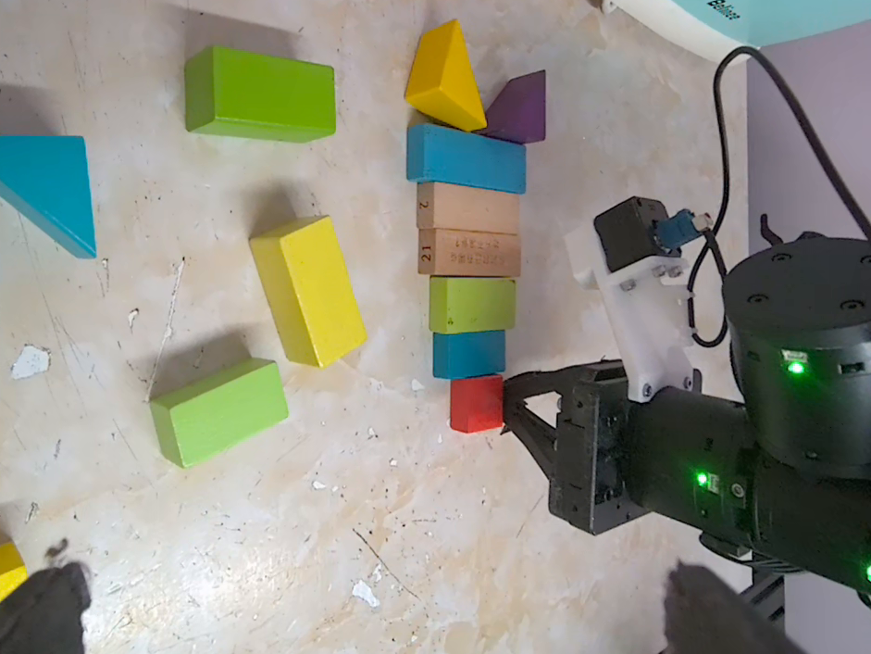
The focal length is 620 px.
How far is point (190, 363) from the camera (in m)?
0.27
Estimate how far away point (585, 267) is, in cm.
32.8
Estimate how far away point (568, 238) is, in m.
0.34
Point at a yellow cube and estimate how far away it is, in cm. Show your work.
Pixel: (304, 270)
Opposite edges: (288, 225), (332, 361)
Apparent size = √((332 - 288)² + (361 - 225)²) = 143 px
Actual size ≈ 6.1 cm
Distance from the camera = focal length × actual size / apparent size = 620 × 6.1 / 143 = 26.4 cm
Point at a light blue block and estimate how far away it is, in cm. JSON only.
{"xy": [452, 155], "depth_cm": 35.4}
